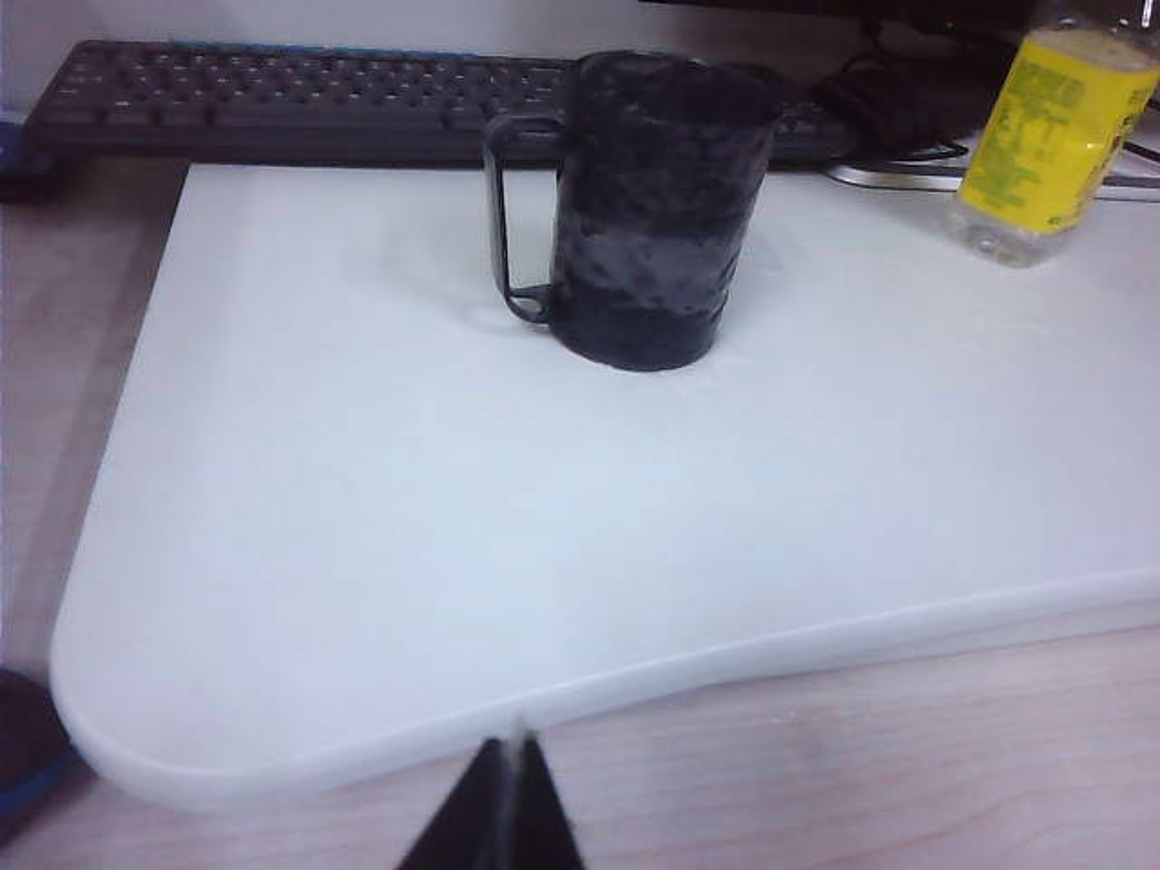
**If the bottle at (x=1084, y=67) gets towed away from the middle of the image, which side goes last, right or left?**
left

**Which vertical edge of the frame is not the closest one to the black keyboard at (x=214, y=104), left or right?**
right

**If a robot sorting these two by position mixed up its rule and ordered them right-to-left instead of left-to-right, which comes first, the bottle at (x=1084, y=67) or the cup?**
the bottle

**Moving the black keyboard at (x=214, y=104) away from the photo's centre by pushing: which side is the pusher on, right or left?**
right

